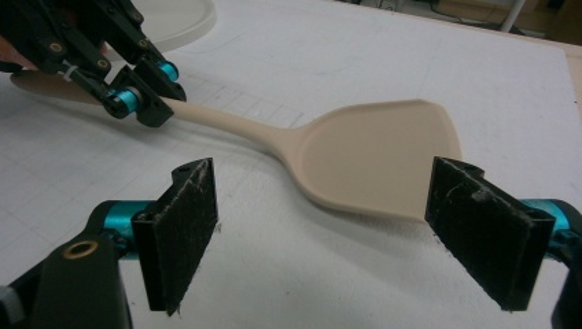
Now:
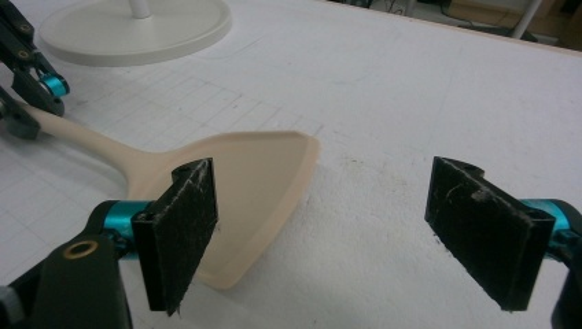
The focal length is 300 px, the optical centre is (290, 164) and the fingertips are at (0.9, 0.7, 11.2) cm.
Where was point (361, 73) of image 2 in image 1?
[342, 64]
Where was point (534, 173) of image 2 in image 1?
[504, 154]
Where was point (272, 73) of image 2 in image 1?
[254, 65]
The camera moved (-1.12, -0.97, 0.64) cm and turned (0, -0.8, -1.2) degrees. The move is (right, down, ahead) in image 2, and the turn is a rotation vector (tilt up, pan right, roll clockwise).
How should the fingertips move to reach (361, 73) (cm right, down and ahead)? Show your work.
In image 1: (342, 64)
Lens distortion: small
Corrected for the turn = (342, 64) rotated by (0, 0.8, 1.2) degrees = (348, 65)
Shift in x = 348 − 361 = -13 px
Pixels from centre = 348 − 290 = 58 px
Depth = (focal length × move right − pixels from centre × move ahead) / shift = (300 × (-1.12) − 58 × 0.64) / (-13) = (-336 − 37.12) / (-13) = -373.12 / (-13) = 28.7 cm
Right of the camera = (x − centre x) × depth / focal length = (361 − 290) × 28.7 / 300 = 6.8 cm
Down from the camera = (y − centre y) × depth / focal length = (73 − 164) × 28.7 / 300 = -8.7 cm
From the fingertips = (right, down, depth) − fingertips = (6.8, -8.7, 28.7) − (0.9, 0.7, 11.2) = (5.9, -9.4, 17.5) cm
Between the fingers? no
